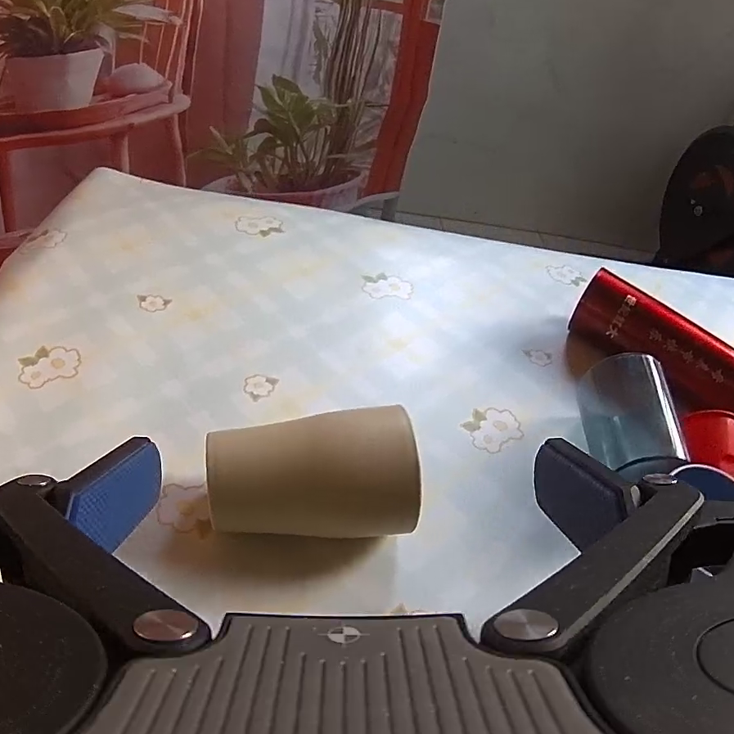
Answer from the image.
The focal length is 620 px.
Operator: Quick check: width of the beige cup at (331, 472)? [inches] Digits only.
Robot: 2.4
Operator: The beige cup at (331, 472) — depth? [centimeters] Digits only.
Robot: 28.9
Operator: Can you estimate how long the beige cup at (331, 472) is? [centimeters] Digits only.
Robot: 10.3
